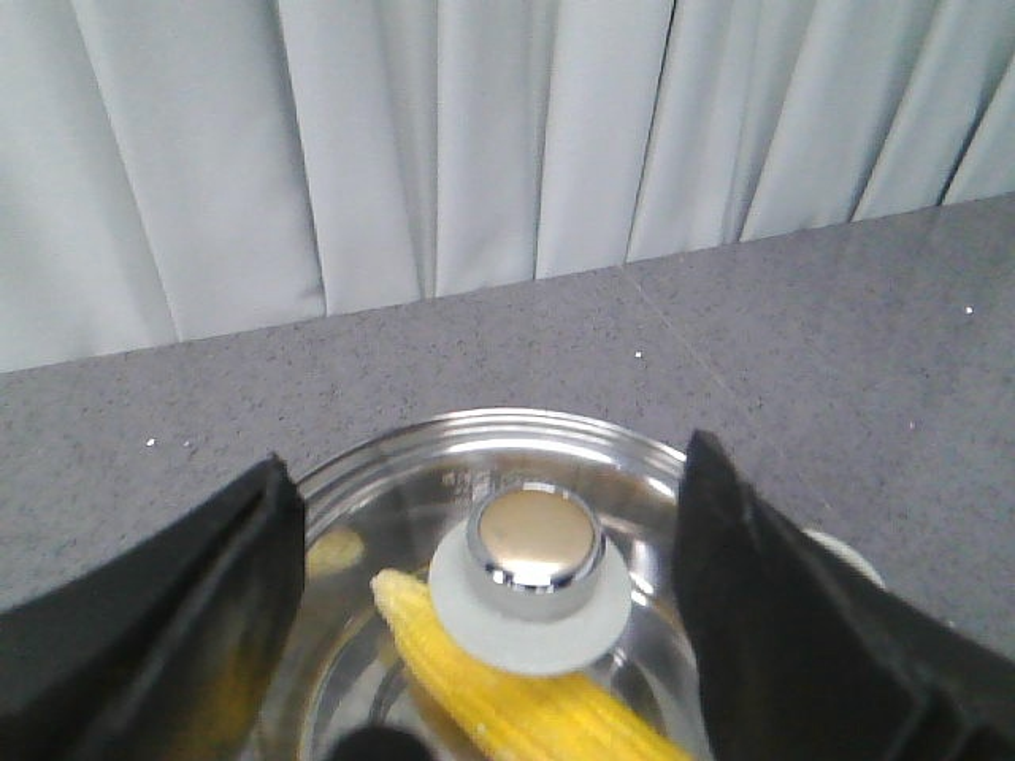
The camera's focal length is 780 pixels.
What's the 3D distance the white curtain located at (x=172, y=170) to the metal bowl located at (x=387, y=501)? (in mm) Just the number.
306
